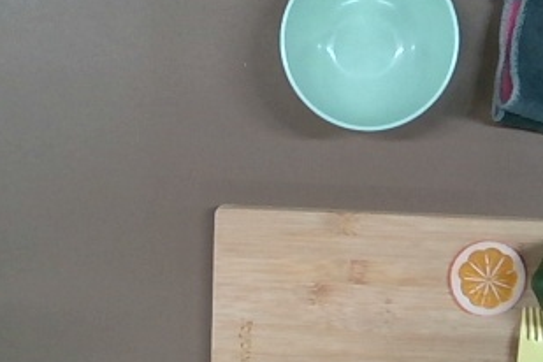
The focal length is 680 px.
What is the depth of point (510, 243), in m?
0.513
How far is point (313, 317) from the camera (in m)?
0.524
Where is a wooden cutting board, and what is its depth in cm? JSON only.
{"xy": [350, 361], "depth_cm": 52.9}
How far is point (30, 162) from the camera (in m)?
0.526
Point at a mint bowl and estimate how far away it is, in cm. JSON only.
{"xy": [369, 21], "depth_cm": 49.2}
